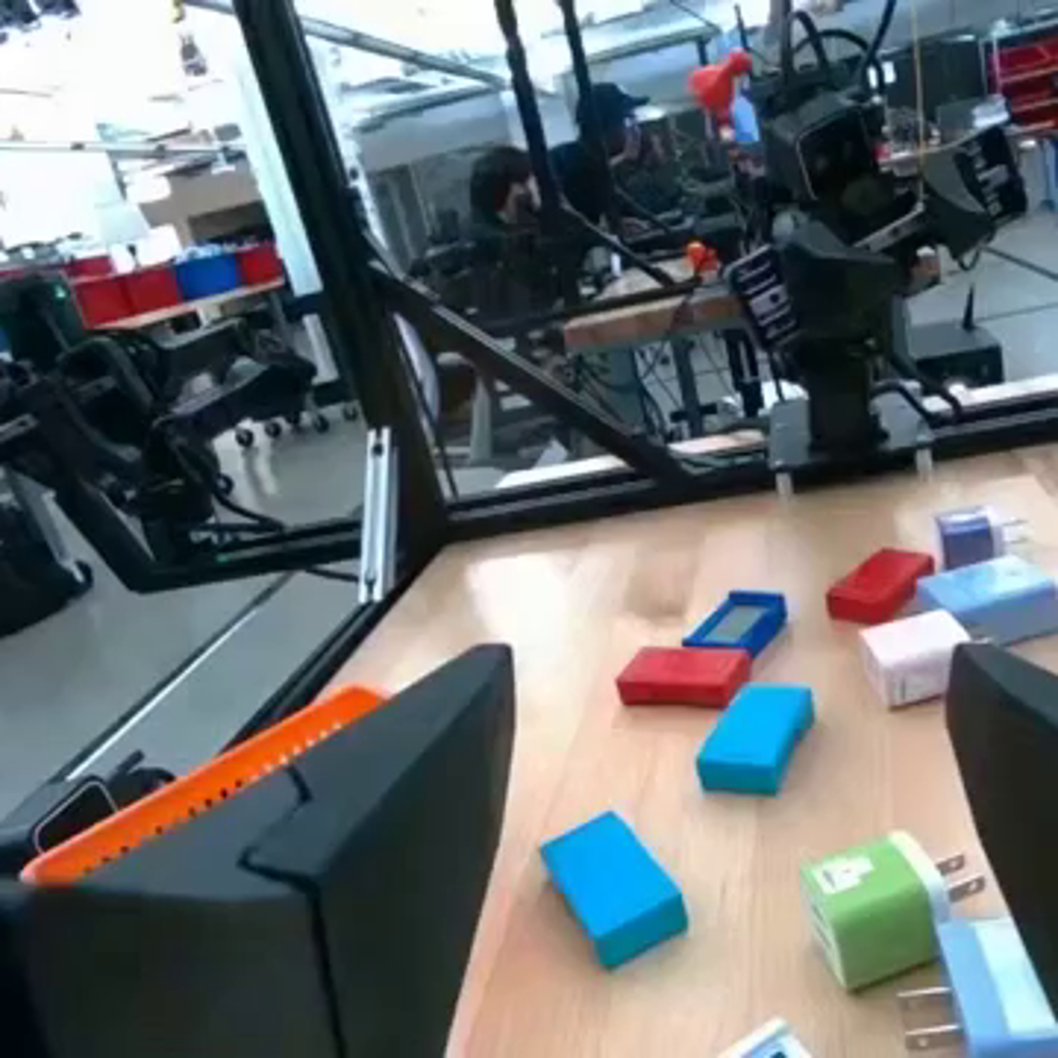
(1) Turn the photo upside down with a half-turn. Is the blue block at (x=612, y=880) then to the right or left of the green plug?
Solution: right
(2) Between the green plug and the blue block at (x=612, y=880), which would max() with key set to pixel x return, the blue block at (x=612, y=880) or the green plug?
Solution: the green plug
